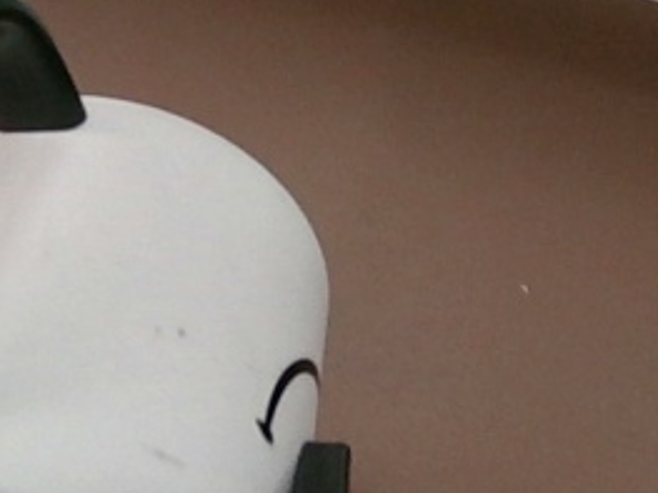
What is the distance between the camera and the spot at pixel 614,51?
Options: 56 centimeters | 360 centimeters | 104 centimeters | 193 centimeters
56 centimeters
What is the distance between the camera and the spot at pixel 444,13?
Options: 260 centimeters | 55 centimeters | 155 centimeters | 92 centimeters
55 centimeters
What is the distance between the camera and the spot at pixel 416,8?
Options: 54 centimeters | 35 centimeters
54 centimeters
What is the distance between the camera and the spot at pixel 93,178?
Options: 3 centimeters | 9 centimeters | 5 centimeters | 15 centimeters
15 centimeters
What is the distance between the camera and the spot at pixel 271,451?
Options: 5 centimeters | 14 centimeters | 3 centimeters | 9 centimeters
14 centimeters
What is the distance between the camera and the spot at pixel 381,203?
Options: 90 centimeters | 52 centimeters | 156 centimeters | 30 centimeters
52 centimeters
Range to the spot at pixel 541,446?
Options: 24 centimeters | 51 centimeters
51 centimeters
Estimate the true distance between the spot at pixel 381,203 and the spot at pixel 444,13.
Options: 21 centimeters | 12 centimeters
12 centimeters
